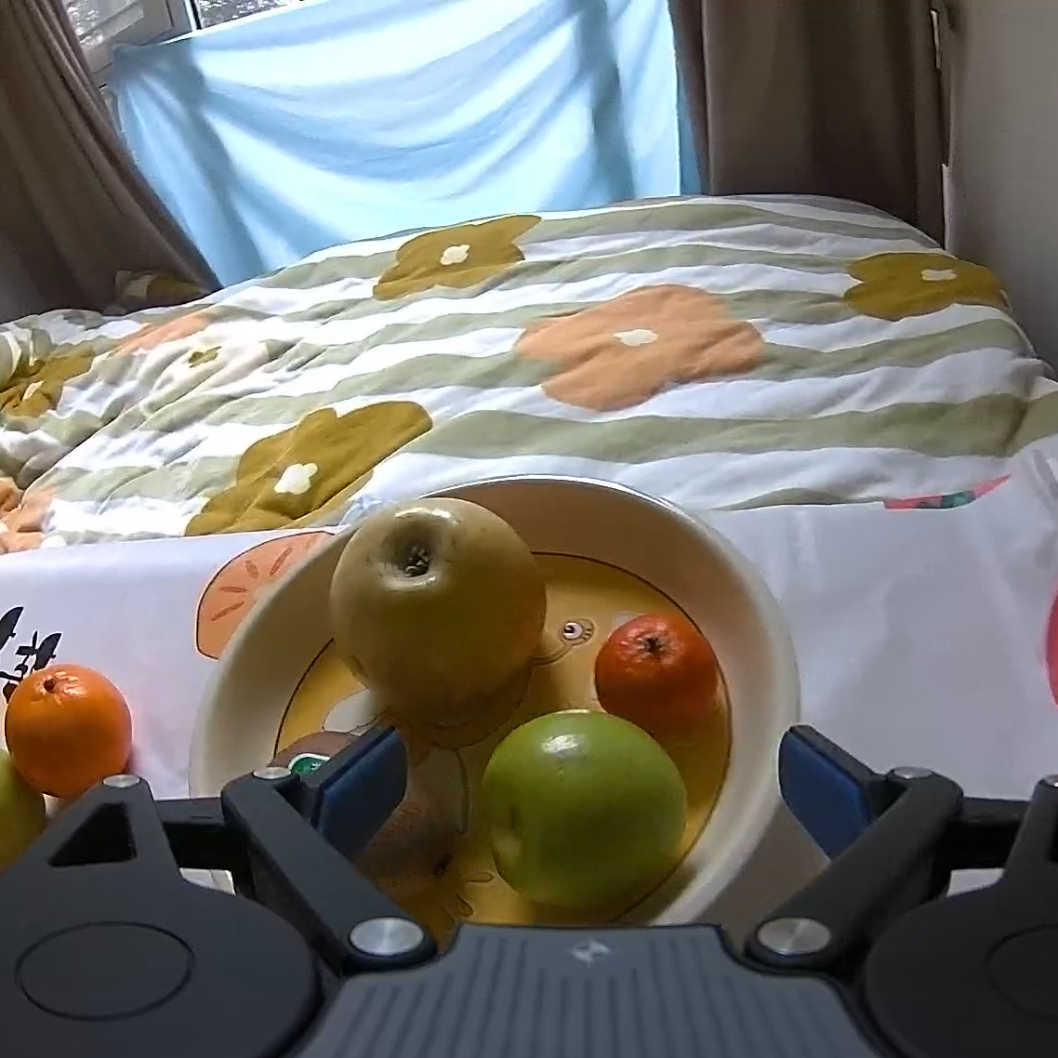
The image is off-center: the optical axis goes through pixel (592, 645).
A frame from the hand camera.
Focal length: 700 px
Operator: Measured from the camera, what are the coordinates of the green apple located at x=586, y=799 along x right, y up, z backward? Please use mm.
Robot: [0, -54, -159]
